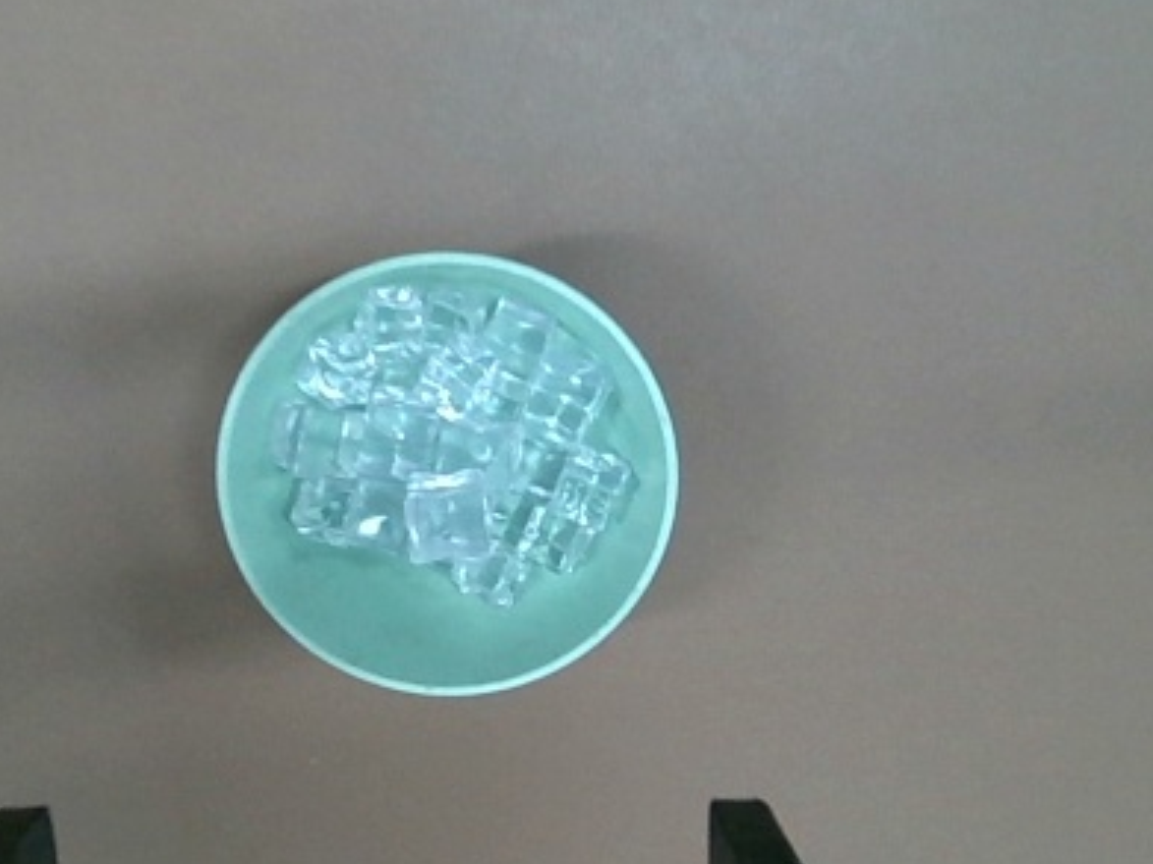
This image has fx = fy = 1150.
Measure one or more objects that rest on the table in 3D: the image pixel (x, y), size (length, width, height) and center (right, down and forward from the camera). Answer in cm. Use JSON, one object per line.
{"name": "green bowl", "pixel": [387, 623], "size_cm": [13.4, 13.4, 5.2], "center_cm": [-4.0, 1.0, 36.0]}

